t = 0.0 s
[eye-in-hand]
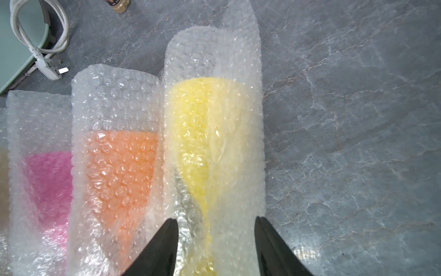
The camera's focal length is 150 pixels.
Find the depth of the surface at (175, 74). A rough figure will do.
about 0.14 m
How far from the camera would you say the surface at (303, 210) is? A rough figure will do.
about 0.17 m
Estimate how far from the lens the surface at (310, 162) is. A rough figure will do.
about 0.17 m
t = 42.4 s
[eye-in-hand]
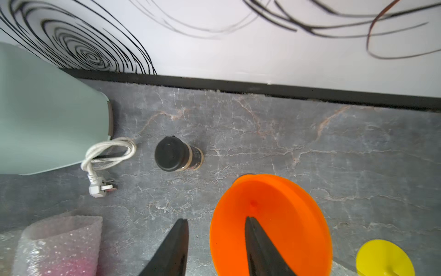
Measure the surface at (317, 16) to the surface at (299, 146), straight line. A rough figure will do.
about 0.18 m
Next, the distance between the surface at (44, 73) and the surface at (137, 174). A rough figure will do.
about 0.19 m
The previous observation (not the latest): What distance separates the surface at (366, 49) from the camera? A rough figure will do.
about 0.17 m
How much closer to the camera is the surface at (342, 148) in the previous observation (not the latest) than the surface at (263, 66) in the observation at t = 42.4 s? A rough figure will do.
0.11 m
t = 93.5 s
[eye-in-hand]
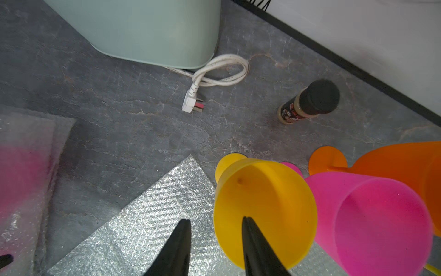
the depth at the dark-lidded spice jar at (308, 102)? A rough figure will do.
about 0.19 m
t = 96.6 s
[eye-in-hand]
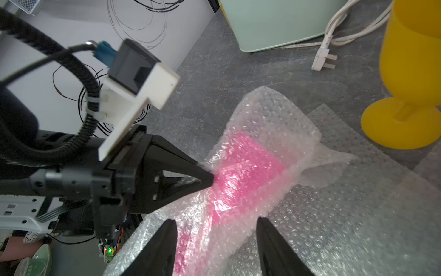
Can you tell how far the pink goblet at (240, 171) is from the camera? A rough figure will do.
about 0.17 m
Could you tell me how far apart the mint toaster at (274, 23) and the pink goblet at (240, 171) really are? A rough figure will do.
about 0.30 m
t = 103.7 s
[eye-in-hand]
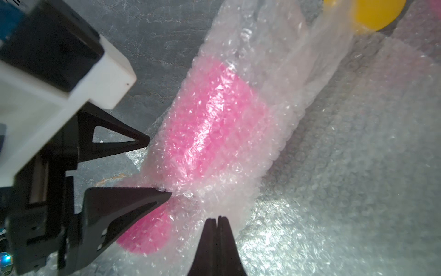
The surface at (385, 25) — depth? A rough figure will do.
about 0.16 m
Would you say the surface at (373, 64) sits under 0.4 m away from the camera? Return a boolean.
true
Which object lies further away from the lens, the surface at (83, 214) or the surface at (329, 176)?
the surface at (329, 176)
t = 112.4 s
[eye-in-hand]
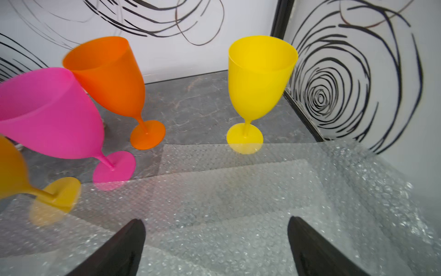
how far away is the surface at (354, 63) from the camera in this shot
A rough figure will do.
about 0.27 m
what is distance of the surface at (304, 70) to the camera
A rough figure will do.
about 0.39 m
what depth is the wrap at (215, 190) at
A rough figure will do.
about 0.26 m
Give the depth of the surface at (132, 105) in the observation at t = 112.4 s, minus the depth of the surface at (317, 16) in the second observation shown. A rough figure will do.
0.05 m
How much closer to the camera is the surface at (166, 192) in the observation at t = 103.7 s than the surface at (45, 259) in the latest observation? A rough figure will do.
0.06 m
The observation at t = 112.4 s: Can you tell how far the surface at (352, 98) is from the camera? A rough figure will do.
about 0.28 m
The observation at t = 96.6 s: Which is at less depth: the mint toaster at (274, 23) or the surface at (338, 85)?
the surface at (338, 85)
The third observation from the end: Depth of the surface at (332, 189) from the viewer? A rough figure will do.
about 0.22 m
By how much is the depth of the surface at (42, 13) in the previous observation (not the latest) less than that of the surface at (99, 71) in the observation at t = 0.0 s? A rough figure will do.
0.08 m
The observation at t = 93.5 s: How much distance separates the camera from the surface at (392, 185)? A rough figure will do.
about 0.13 m
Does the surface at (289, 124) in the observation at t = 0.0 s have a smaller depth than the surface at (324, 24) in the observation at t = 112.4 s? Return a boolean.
true
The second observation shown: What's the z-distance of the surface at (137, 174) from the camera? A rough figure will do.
about 0.30 m
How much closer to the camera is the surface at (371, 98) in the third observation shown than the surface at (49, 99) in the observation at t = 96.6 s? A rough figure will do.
0.19 m
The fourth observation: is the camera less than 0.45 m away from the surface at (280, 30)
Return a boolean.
true
